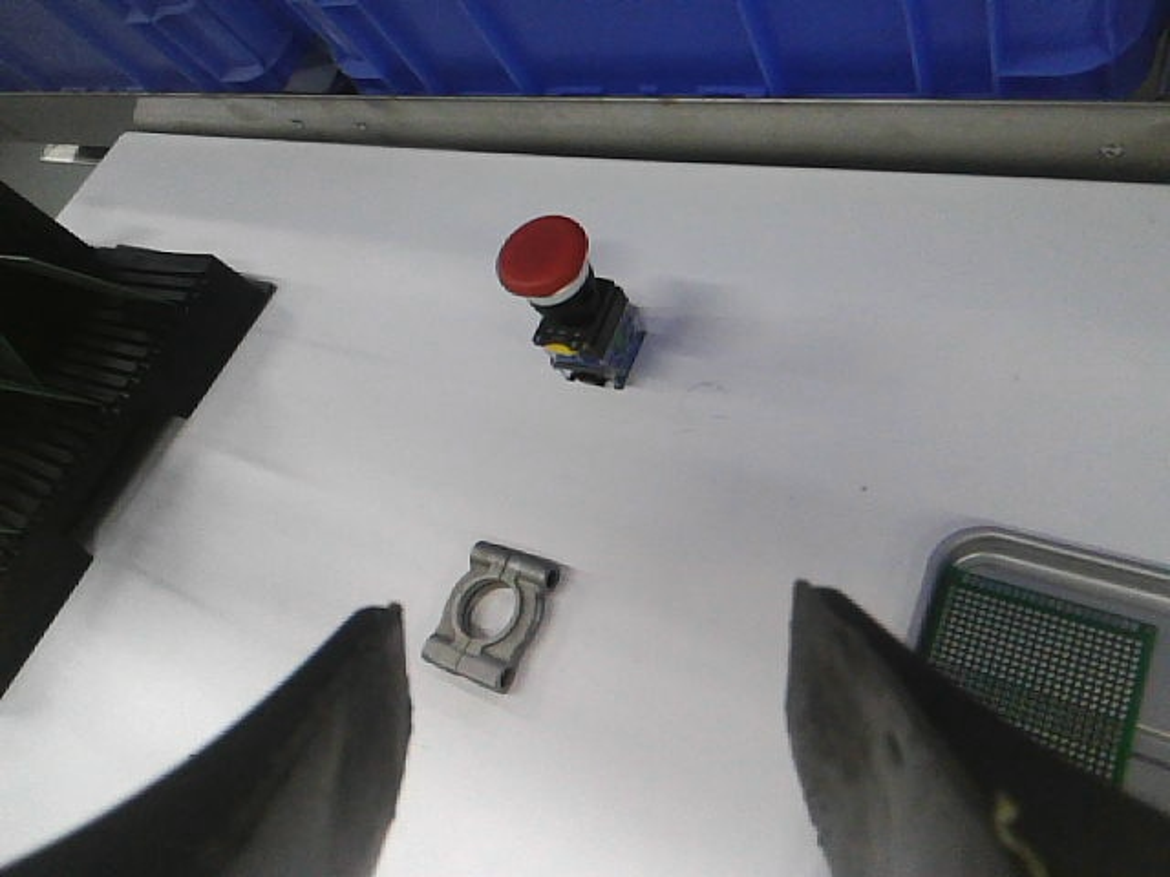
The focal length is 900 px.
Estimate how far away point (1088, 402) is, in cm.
31.7
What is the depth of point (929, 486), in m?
0.323
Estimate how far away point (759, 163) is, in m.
0.440
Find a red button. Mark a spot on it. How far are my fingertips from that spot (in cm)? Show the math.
Where the fingertips would meet: pixel (602, 664), depth ≈ 11.7 cm
Red button: pixel (545, 251), depth ≈ 34.7 cm
Forward = object depth - fingertip depth = 34.7 - 11.7 = 23.0 cm
Right of the fingertips ≈ -1.6 cm
Down from the fingertips ≈ -9.6 cm
Straight-line distance = sqrt(forward^2 + right^2 + down^2) = sqrt(23.0^2 + (-1.6)^2 + (-9.6)^2) = 25.0 cm
